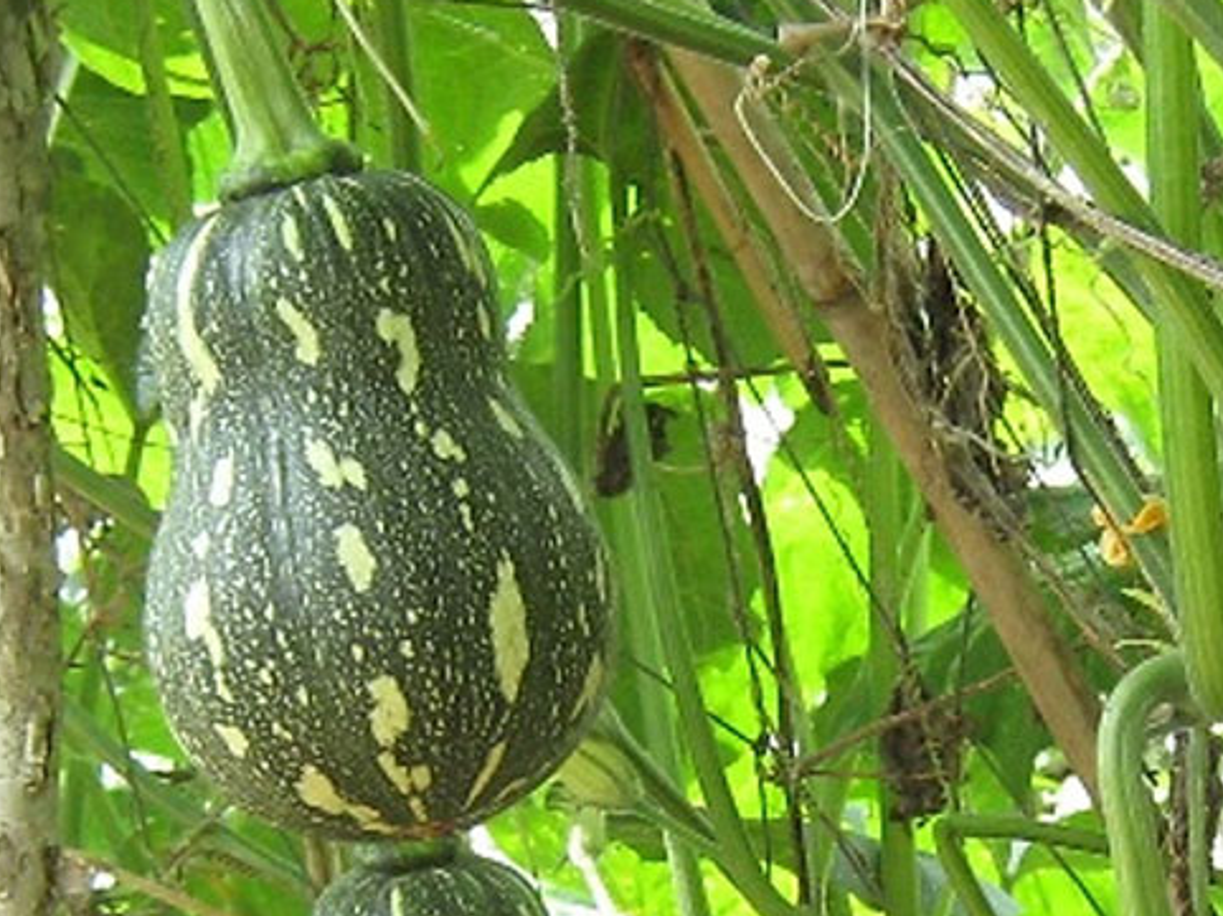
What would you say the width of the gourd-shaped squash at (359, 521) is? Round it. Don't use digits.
twelve centimetres

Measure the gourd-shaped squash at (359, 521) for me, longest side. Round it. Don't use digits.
nineteen centimetres

